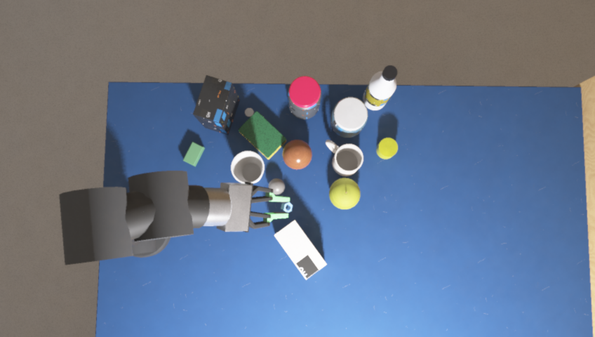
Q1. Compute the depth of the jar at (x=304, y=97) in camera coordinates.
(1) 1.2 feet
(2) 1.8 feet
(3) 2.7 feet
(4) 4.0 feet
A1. 4

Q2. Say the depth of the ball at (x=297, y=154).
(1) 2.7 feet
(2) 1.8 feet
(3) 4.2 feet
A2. 3

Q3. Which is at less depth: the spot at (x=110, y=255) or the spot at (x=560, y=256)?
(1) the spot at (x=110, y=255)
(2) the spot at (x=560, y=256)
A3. 1

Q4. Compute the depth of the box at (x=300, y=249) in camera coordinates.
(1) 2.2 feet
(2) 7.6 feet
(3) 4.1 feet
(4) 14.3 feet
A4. 3

